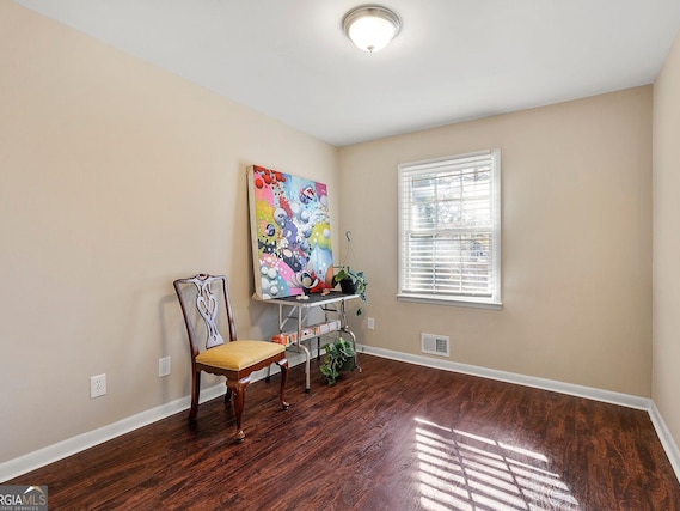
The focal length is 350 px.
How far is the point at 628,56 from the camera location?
2.13 m

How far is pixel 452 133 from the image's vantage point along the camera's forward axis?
131 inches

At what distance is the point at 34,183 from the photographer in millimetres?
1908

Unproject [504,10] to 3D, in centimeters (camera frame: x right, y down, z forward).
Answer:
(86, -128, 177)

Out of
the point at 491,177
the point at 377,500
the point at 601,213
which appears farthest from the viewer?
the point at 491,177

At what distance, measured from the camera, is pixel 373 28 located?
6.09 ft

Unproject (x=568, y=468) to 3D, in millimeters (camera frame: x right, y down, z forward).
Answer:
(1244, 1156, 1834)

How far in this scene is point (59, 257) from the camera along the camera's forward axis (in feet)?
6.55

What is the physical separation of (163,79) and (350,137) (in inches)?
74.4

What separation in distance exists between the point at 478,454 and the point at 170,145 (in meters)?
2.85

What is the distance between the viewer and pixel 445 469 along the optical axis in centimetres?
187

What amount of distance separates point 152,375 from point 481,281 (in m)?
2.77

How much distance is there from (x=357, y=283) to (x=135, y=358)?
6.41ft

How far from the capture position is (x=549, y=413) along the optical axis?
2.45 meters

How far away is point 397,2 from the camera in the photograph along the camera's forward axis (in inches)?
68.8

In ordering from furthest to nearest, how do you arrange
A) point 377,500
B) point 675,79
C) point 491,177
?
point 491,177, point 675,79, point 377,500

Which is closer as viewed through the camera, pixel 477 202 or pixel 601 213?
pixel 601 213

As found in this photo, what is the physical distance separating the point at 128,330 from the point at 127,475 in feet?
2.72

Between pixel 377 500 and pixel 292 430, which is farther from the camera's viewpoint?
pixel 292 430

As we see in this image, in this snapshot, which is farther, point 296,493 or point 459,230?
point 459,230

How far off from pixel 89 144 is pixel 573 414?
3.64 meters

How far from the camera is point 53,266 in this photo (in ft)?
6.48

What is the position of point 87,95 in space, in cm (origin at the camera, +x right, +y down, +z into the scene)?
(-148, -95, 211)
